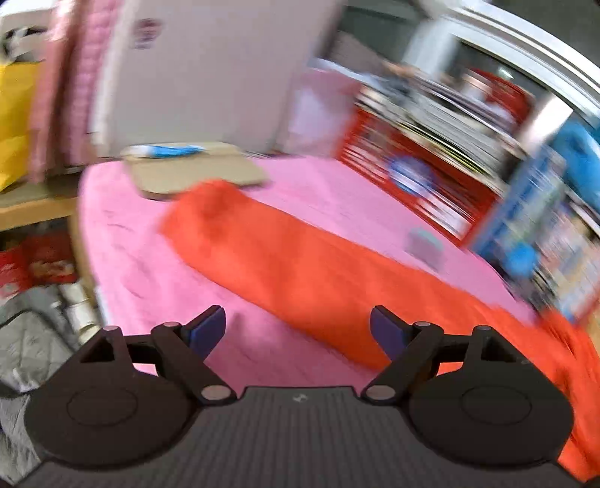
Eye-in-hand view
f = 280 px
Of the two, the spot at 244,181 and the pink cloth at 150,263, the one nearest the camera is the pink cloth at 150,263.
The spot at 295,297 lies at roughly 7.6 in from the camera.
Between the spot at 420,87 and the spot at 98,200, the one lying at greater depth is the spot at 420,87.
The camera sees the spot at 207,115 at a depth of 13.5 in.
From the spot at 244,181 to the spot at 98,200 it is 6.5 in.
